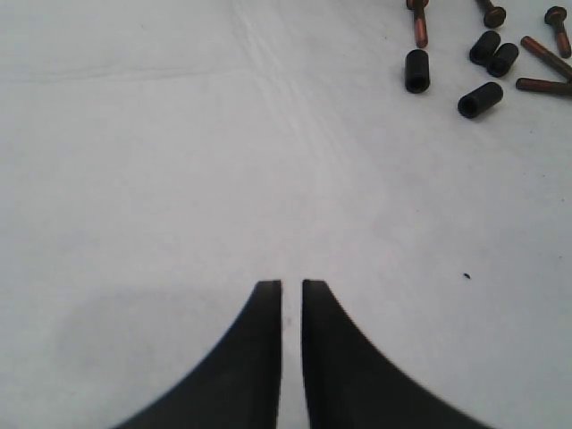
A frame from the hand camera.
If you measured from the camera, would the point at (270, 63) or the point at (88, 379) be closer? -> The point at (88, 379)
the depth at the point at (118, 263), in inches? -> 8.4 inches
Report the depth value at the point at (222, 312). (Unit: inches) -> 8.2 inches
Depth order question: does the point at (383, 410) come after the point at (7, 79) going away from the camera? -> No
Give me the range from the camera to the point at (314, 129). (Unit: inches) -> 11.7 inches
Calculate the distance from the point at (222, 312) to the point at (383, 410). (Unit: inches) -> 6.1 inches
